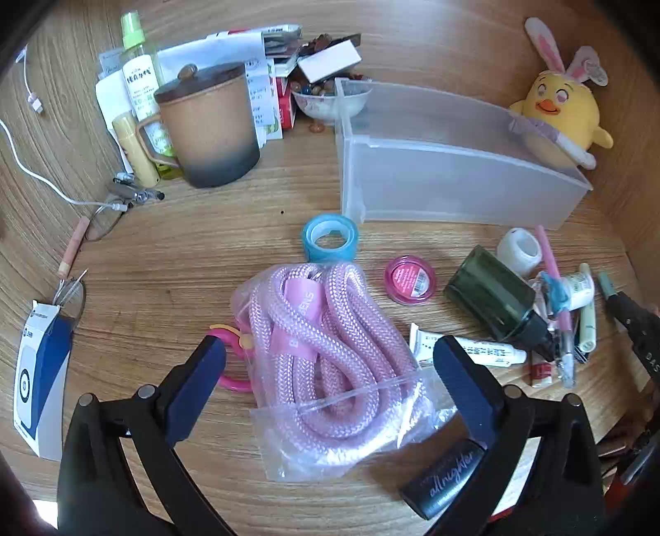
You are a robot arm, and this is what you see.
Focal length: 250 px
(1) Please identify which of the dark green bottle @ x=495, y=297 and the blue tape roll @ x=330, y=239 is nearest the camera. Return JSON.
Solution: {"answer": "dark green bottle"}
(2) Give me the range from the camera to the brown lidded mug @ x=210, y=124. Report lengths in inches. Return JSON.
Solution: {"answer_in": 6.9}
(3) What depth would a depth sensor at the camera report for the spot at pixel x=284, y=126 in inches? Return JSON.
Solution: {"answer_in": 10.9}
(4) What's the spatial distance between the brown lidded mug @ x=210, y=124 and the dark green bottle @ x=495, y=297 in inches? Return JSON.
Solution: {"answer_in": 9.8}
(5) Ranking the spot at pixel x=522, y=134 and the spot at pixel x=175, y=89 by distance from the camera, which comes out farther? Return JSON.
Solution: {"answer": "spot at pixel x=522, y=134"}
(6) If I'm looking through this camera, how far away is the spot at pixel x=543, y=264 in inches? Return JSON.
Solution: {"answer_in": 6.9}
